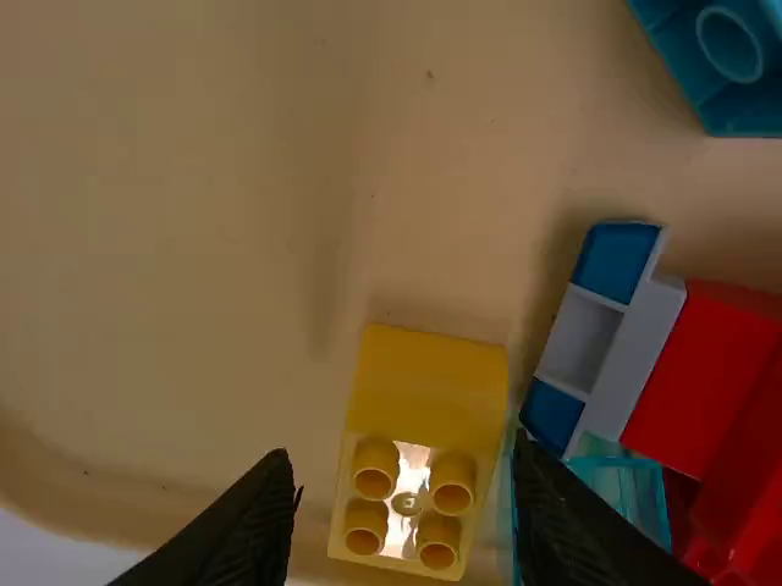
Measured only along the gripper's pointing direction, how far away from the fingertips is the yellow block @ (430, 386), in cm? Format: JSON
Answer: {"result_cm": 1.0}
